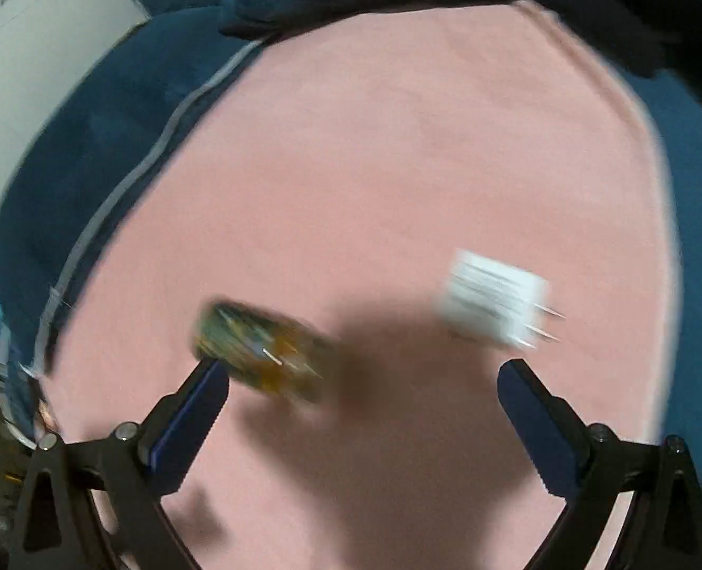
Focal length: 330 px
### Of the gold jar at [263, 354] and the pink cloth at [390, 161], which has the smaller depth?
the gold jar

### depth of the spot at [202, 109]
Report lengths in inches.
around 13.7 inches

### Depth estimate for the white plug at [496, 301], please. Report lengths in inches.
around 5.8 inches

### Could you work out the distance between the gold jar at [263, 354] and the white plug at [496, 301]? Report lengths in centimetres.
around 12.0 centimetres

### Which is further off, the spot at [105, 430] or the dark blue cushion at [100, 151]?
the dark blue cushion at [100, 151]

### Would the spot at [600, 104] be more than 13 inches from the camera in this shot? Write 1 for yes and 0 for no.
0

